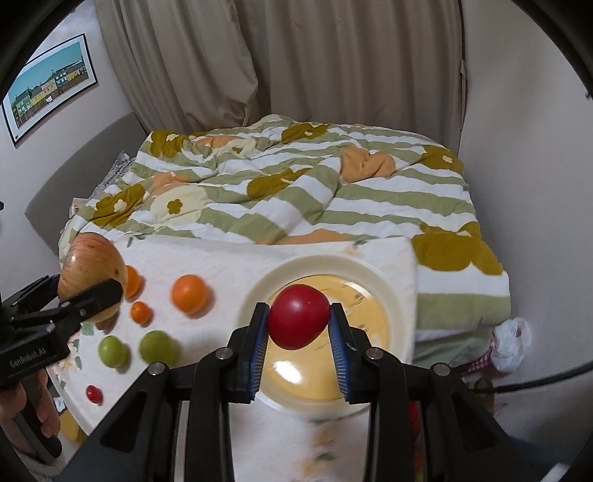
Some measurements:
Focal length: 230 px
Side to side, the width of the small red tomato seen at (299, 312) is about 1 inch.
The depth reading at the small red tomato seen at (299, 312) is 4 inches.
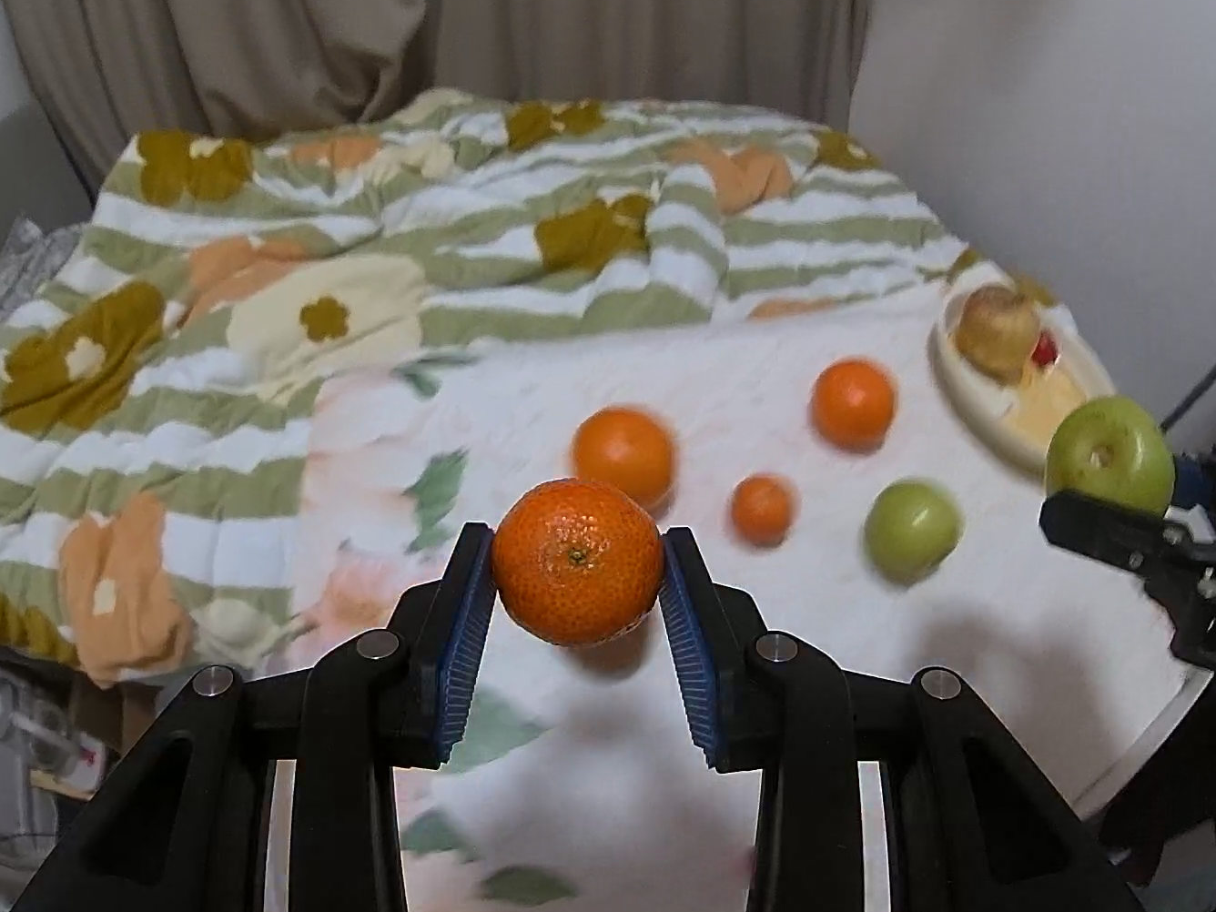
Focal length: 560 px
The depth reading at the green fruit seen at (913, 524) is 10 inches.
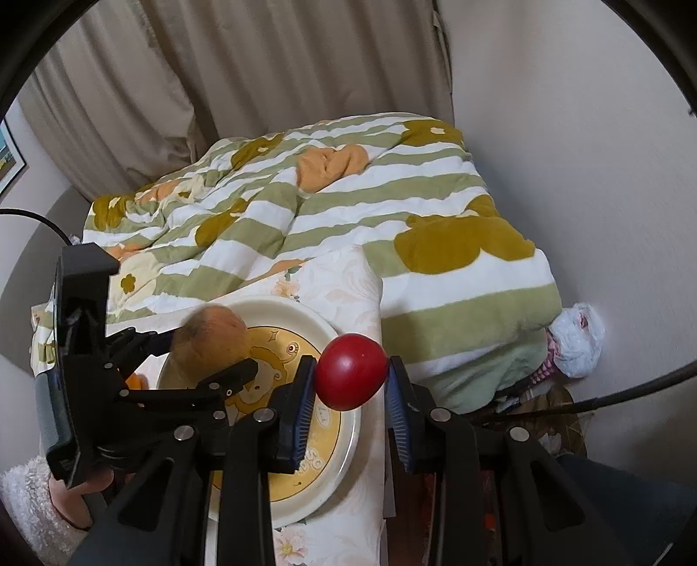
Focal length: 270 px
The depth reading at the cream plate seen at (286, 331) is 9 inches.
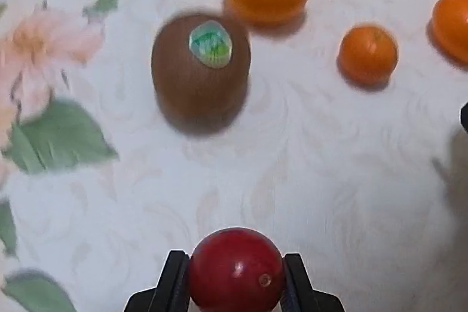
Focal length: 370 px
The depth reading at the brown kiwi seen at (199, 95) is 7 inches.
